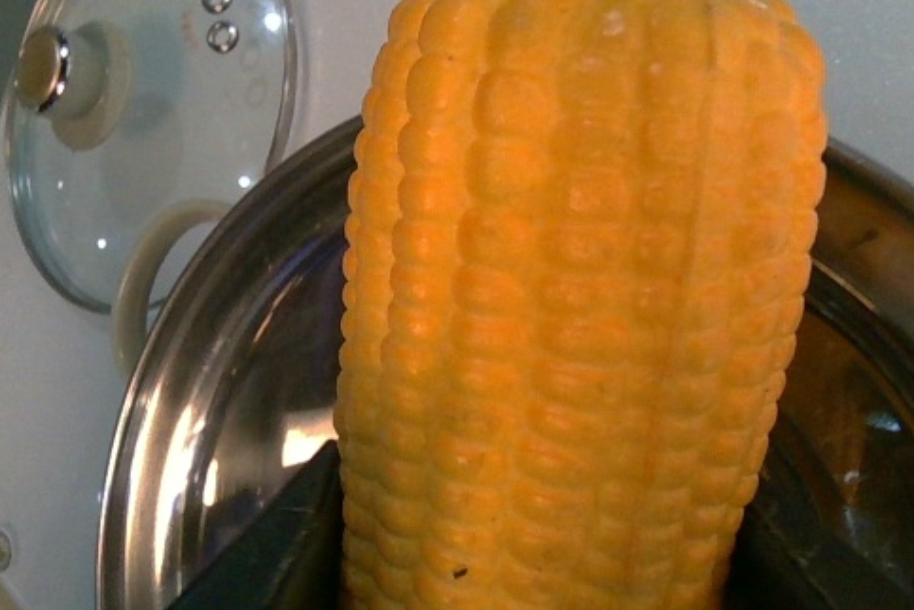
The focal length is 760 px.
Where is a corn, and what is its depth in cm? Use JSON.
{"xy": [587, 184], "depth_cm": 7.1}
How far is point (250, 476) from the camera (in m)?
0.22
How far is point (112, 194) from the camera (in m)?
0.41
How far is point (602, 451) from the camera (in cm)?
7.4
